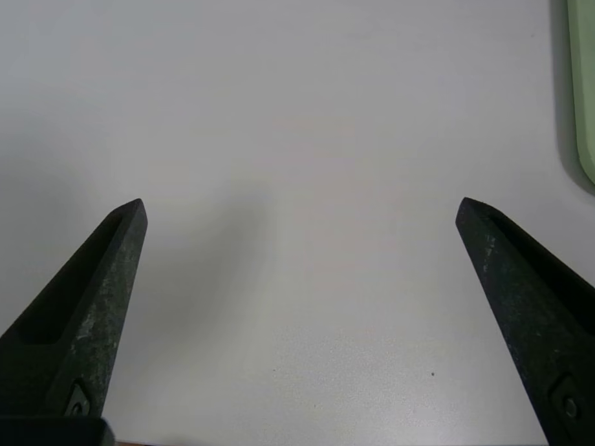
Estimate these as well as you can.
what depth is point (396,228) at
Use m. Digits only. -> 0.255
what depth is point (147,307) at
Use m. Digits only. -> 0.221
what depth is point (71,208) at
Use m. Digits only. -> 0.228
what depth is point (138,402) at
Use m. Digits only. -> 0.209
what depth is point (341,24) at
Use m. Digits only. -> 0.287
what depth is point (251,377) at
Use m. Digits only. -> 0.221
